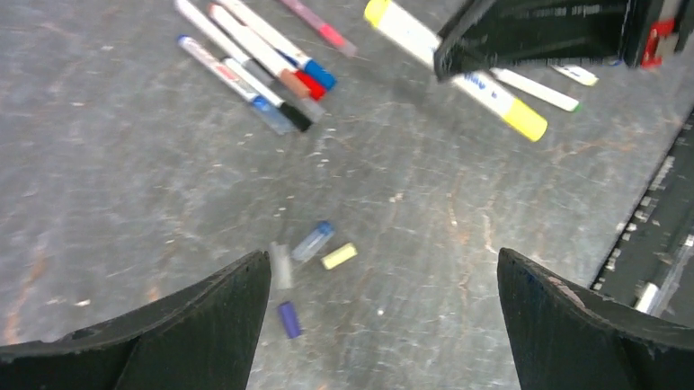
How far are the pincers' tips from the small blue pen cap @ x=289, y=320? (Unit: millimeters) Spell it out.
two hundred twenty-four millimetres
